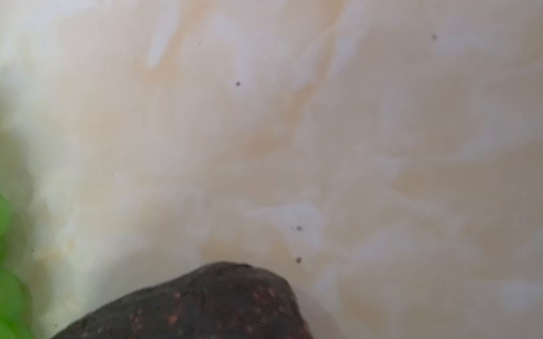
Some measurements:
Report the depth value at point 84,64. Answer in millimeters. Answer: 121 mm
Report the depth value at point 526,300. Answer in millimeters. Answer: 109 mm
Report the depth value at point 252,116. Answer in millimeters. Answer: 115 mm
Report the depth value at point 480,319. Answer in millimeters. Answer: 111 mm
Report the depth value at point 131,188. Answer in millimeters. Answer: 121 mm
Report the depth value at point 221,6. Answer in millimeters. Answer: 115 mm
